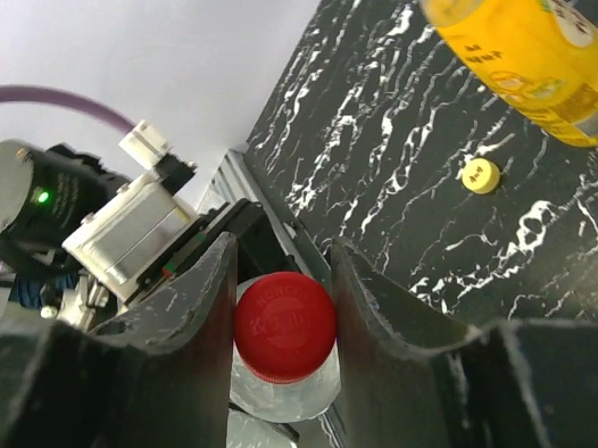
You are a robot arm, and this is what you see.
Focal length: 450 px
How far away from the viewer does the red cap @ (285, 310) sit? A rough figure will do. 13 cm or so.
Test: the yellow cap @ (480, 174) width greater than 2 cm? yes
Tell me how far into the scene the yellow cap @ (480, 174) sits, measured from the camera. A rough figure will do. It's roughly 39 cm from the lens.
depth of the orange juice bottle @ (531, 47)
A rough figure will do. 25 cm from the camera.
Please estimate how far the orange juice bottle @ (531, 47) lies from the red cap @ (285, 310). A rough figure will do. Roughly 21 cm.
